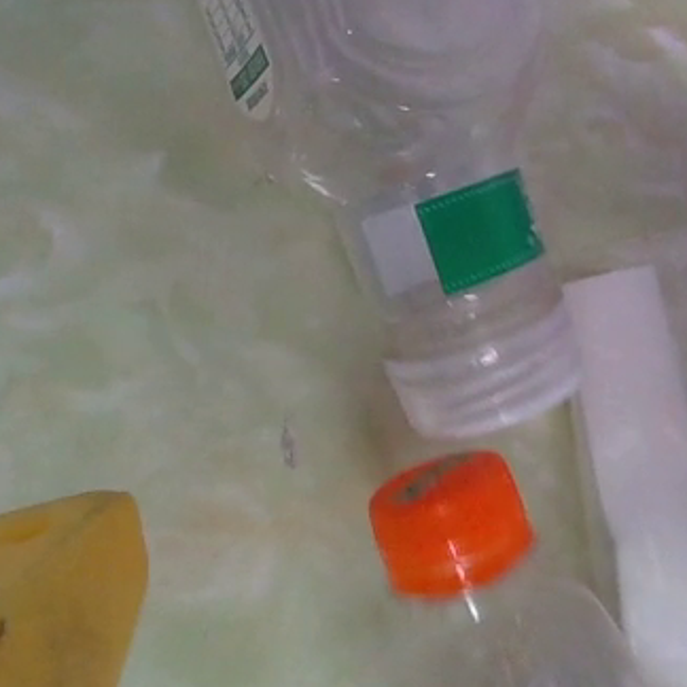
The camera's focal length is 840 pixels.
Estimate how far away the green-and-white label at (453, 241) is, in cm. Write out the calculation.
Actual size ≈ 3.3 cm
Edge pixels: (376, 266), (531, 217)
Size in the image = sqrt((531 - 376)^2 + (266 - 217)^2) = 163 px
Distance = focal length * actual size / size in the image = 840 * 3.3 / 163 = 17.0 cm
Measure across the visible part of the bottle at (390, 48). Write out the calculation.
Actual size ≈ 6.5 cm
Edge pixels: (233, 101), (535, 0)
Size in the image = sqrt((535 - 233)^2 + (101 - 0)^2) = 318 px
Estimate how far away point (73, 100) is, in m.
0.175
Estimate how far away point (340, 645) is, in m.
0.186
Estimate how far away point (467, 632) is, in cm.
16.3
